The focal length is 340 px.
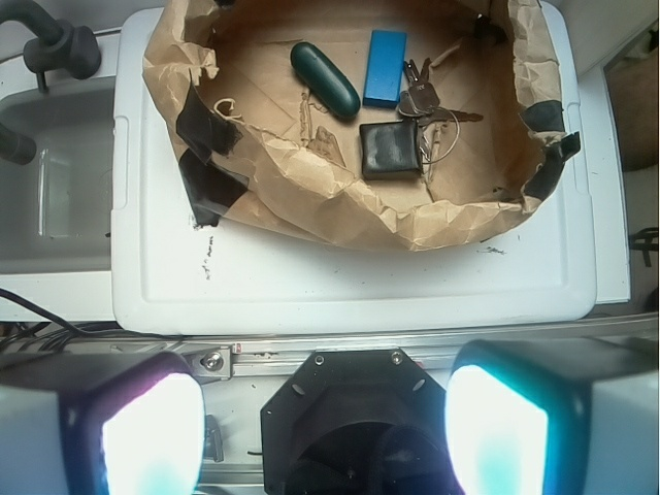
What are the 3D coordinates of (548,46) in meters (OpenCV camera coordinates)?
(0.137, -0.120, 0.183)

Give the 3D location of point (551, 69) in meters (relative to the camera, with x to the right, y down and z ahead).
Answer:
(0.138, -0.106, 0.183)

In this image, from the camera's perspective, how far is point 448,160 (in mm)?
305

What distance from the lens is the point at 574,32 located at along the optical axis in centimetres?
28.7

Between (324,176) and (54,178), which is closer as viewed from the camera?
(324,176)

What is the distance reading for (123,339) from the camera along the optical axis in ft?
1.078

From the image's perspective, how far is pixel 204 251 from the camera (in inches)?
12.25

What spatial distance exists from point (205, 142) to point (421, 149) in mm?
188

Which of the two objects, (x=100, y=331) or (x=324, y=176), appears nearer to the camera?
(x=324, y=176)

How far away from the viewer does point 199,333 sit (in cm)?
30.9

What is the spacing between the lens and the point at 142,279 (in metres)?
0.311

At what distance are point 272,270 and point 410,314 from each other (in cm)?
13.0

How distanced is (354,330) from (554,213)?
0.216m

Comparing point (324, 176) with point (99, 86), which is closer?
point (324, 176)

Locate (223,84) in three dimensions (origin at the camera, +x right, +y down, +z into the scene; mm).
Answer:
(-81, -152, 301)

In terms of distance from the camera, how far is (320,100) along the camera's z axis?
12.08 inches

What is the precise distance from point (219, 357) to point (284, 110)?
0.231 metres

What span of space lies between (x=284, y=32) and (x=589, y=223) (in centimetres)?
33.4

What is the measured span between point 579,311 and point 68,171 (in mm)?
579

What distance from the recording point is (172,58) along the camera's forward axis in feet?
0.673

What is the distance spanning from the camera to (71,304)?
1.083ft
